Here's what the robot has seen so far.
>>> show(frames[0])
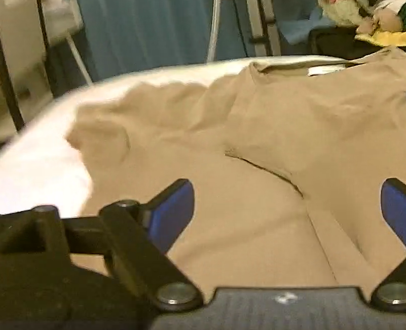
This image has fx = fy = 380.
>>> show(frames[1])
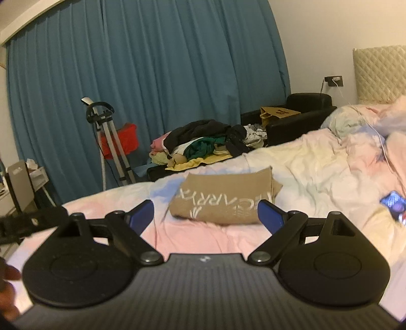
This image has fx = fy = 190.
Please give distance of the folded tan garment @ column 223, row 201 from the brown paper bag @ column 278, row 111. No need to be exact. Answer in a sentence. The 3D distance between the folded tan garment @ column 223, row 201 and the brown paper bag @ column 278, row 111 comes to 133 centimetres.
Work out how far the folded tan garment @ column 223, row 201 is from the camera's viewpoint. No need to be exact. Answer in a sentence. From the lens, the folded tan garment @ column 223, row 201 is about 45 centimetres away.
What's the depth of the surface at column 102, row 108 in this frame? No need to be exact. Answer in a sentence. The surface at column 102, row 108 has a depth from the camera of 116 centimetres.
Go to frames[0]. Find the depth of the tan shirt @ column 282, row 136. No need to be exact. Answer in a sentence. The distance between the lens and the tan shirt @ column 282, row 136 is 43 centimetres.
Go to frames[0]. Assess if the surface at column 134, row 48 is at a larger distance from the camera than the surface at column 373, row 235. yes
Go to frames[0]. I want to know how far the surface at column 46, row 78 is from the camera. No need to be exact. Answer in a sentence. The camera sees the surface at column 46, row 78 at a depth of 169 centimetres.
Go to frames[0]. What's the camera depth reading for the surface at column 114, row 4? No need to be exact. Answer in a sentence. The distance between the lens and the surface at column 114, row 4 is 167 centimetres.
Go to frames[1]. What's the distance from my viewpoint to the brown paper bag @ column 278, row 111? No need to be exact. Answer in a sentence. The scene depth at the brown paper bag @ column 278, row 111 is 153 centimetres.
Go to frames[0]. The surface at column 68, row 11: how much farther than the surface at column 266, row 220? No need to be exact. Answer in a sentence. The surface at column 68, row 11 is more remote from the camera than the surface at column 266, row 220 by 131 centimetres.
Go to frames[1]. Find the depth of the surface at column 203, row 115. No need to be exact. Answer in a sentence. The range from the camera to the surface at column 203, row 115 is 163 centimetres.
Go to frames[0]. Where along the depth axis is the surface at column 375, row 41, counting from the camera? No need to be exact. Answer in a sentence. From where the picture was taken, the surface at column 375, row 41 is about 96 centimetres away.
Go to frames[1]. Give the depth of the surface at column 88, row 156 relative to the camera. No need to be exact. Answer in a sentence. The distance between the lens and the surface at column 88, row 156 is 151 centimetres.
